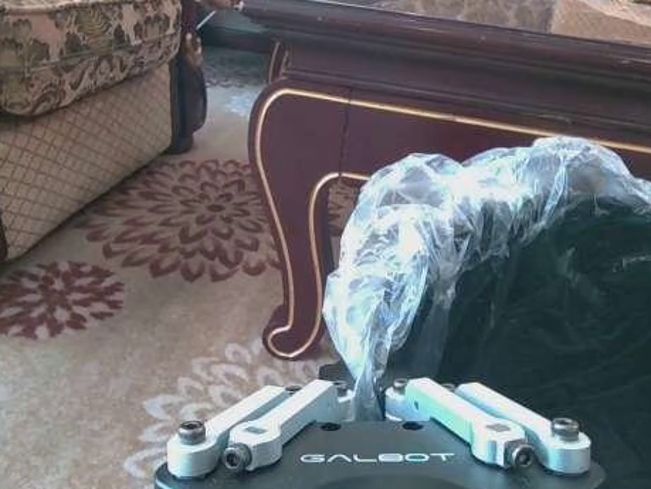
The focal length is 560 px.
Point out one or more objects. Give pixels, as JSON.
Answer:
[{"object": "bin", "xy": [611, 381]}, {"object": "crinkled clear plastic bag", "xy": [443, 240]}]

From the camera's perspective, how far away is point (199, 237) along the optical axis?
112.9cm

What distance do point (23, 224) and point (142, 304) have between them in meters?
0.237

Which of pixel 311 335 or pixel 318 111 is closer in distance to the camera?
pixel 318 111

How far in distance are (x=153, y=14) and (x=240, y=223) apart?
0.439 m

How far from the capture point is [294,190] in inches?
27.90

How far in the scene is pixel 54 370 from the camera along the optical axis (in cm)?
77.6

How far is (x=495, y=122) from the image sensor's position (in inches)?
24.15

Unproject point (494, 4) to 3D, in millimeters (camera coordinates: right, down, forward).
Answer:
(227, -323, 747)

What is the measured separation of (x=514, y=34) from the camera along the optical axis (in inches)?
21.41

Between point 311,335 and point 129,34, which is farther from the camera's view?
point 129,34

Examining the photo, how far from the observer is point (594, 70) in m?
0.545

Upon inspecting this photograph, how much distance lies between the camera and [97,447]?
26.55 inches

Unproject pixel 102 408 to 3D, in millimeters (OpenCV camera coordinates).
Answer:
(-289, 214, 725)

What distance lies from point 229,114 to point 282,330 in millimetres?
1185

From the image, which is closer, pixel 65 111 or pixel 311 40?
pixel 311 40

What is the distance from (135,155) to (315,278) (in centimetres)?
67.7

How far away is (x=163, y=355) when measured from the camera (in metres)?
0.826
